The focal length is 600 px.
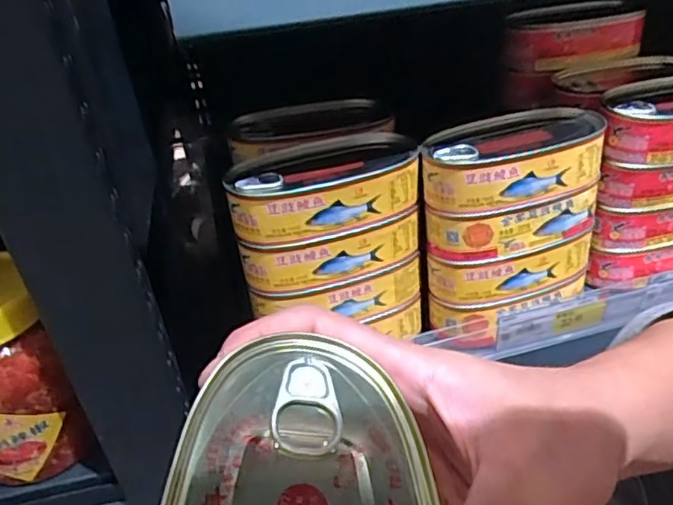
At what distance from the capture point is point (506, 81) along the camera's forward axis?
1.882ft

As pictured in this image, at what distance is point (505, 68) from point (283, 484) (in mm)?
504

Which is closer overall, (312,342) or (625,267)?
(312,342)

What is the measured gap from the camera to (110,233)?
13.50 inches

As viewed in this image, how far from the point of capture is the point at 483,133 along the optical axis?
0.46 m

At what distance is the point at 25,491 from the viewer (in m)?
0.44

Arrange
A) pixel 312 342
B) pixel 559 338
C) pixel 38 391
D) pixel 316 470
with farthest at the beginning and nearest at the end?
pixel 559 338, pixel 38 391, pixel 312 342, pixel 316 470

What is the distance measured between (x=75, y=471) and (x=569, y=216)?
1.388ft

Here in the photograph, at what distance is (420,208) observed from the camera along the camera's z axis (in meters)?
0.47

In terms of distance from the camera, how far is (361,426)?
17.9cm

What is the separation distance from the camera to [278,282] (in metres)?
0.44

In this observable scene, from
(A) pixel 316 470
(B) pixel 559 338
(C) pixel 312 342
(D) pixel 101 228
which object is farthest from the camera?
(B) pixel 559 338

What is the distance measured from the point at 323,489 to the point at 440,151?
0.32 metres

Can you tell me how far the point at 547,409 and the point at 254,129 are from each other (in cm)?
37.9

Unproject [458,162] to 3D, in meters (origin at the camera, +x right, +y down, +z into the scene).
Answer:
(0.088, -0.065, 0.425)

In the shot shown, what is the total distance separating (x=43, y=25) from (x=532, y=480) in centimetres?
27.3

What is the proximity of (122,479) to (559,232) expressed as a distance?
1.231 feet

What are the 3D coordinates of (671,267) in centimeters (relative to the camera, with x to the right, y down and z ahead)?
(30.6, 1.3, 53.0)

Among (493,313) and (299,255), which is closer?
(299,255)

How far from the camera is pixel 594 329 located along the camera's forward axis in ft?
1.65

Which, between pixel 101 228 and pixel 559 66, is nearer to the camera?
pixel 101 228

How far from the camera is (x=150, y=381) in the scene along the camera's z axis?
0.40m

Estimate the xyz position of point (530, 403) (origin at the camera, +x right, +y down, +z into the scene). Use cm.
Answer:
(6.6, 5.1, 20.0)
